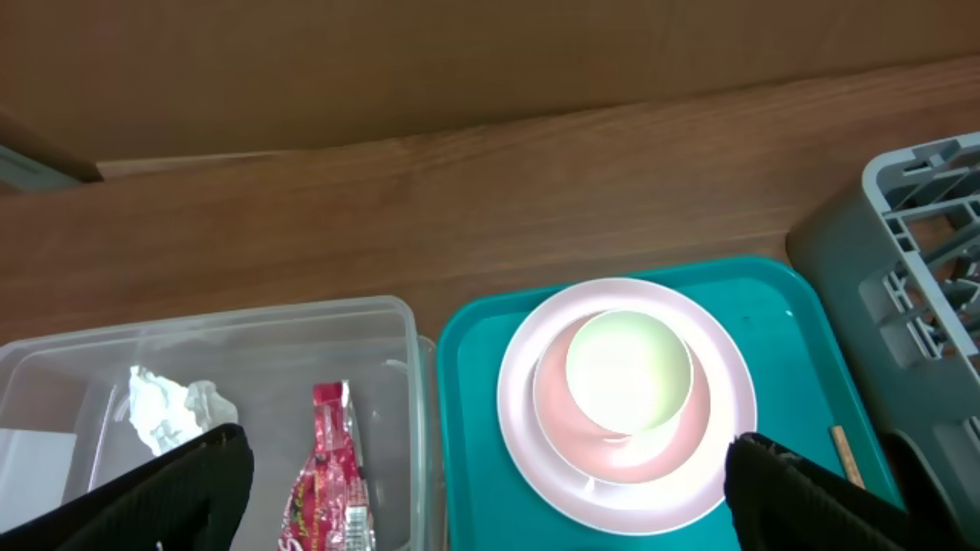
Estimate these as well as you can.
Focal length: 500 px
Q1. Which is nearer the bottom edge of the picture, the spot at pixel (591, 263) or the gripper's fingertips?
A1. the gripper's fingertips

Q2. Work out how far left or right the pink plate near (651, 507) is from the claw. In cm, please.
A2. right by 11.1 centimeters

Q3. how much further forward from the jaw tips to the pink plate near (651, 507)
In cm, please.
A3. 16.7 centimeters

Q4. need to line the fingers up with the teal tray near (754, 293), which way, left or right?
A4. right

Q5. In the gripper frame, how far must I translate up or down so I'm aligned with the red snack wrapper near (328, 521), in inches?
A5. down by 9.6 inches

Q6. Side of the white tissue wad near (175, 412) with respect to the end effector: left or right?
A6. left

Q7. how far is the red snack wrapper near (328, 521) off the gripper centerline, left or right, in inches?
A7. left by 4.6 inches

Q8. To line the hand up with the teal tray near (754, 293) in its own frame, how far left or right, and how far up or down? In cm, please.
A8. right by 21.3 centimeters and down by 11.6 centimeters

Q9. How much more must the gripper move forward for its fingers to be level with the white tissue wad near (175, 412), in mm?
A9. 209 millimeters

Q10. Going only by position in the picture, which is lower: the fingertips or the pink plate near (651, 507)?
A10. the pink plate near (651, 507)

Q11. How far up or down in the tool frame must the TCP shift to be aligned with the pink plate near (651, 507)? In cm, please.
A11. down by 22.2 centimeters

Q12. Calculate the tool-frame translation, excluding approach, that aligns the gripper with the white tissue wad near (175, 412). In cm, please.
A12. left by 23.1 centimeters and down by 17.5 centimeters

